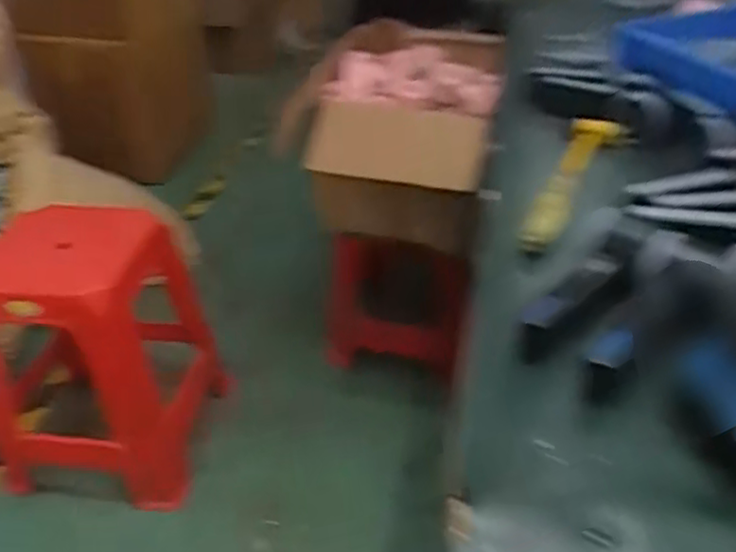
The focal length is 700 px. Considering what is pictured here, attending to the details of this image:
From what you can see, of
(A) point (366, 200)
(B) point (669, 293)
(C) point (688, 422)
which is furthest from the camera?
(A) point (366, 200)

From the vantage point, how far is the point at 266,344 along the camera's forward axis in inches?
61.09

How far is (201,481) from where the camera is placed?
1.414 metres

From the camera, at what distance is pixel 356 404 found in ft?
4.937

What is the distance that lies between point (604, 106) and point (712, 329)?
40.4 centimetres

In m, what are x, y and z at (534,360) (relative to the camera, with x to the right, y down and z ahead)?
(0.123, 0.063, 0.521)

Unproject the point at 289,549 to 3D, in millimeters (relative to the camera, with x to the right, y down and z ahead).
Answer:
(-150, 528, 1353)

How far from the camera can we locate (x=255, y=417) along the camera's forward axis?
1500mm

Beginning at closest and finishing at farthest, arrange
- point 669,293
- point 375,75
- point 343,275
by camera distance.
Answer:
point 669,293
point 375,75
point 343,275

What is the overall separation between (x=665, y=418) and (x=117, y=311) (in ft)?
3.053

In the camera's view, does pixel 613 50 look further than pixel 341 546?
No

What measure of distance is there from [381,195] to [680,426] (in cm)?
69.1

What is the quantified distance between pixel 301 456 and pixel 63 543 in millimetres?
469

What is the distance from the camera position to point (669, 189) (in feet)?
2.046

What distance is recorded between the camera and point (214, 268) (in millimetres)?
1681

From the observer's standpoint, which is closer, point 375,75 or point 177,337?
point 375,75

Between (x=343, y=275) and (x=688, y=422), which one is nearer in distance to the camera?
(x=688, y=422)

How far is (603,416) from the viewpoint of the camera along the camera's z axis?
1.578 ft

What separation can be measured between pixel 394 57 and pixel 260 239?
0.480 m

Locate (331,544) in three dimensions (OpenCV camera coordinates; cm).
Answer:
(-7.1, 52.2, 136.2)

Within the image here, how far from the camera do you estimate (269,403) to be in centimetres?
151.1

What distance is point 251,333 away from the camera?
155.1cm

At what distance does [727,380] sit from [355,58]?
3.178 feet
